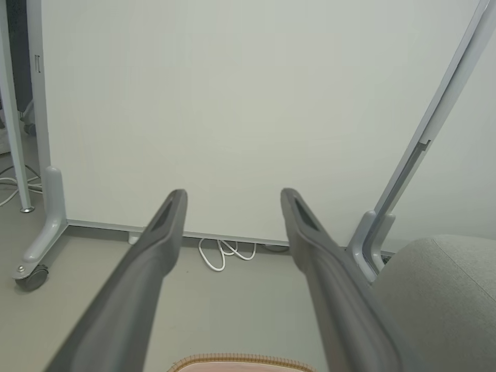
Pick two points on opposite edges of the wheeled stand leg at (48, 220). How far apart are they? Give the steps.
True span ≈ 28.2 cm
Endpoints: (26, 290), (61, 180)
Span in pixels = √((61 - 26)² + (290 - 180)²) = 115 px
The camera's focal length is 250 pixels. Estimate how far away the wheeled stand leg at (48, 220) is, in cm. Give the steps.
Distance = focal length · true span / span in pixels = 250 · 28.2 / 115 = 61.3 cm
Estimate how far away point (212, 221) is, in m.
0.79
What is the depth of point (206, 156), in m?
0.69
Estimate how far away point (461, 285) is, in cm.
46.6
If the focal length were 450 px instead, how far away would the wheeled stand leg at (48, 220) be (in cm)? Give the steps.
Distance = focal length · true span / span in pixels = 450 · 28.2 / 115 = 110.3 cm
